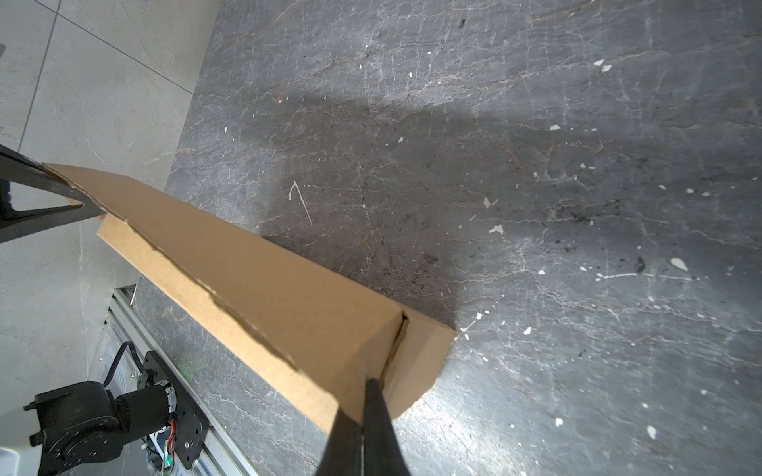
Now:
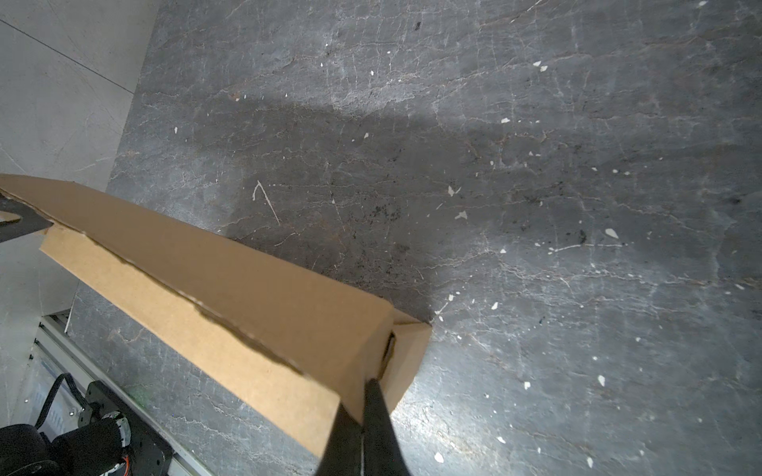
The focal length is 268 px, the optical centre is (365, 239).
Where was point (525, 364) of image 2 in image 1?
[558, 399]
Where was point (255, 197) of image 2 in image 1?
[291, 197]
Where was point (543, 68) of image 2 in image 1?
[606, 68]
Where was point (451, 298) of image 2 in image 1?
[479, 316]
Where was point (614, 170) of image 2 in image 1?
[689, 190]
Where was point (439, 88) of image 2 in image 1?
[481, 91]
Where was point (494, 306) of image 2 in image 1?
[527, 331]
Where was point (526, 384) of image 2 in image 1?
[558, 421]
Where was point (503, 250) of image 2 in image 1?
[541, 271]
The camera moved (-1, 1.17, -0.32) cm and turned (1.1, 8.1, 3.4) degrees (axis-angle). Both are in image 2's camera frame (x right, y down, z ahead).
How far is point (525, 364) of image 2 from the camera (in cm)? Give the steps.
Same point in image 1: (558, 399)
Lens distortion: small, but non-square pixels can throw off triangulation
Depth ≈ 22.0 cm
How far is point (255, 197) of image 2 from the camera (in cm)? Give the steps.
Same point in image 1: (291, 197)
Lens distortion: small
Without the rotation = (291, 197) rotated by (-1.1, -8.1, -3.4) degrees = (246, 206)
Disparity in x = 246 − 255 = -9 px, too small to triangulate
Depth ≈ 34.8 cm
